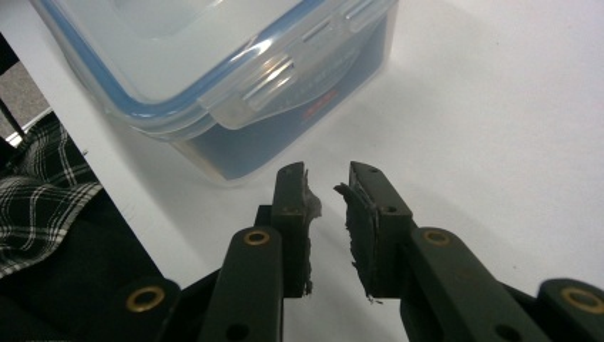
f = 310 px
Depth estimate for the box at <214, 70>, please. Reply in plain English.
I'd estimate 3.5 in.
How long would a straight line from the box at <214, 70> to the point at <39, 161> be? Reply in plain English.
Around 12.8 in.
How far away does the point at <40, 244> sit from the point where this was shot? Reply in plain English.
I'd say 9.6 in.
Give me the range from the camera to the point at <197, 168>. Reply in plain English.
6.3 in or so.
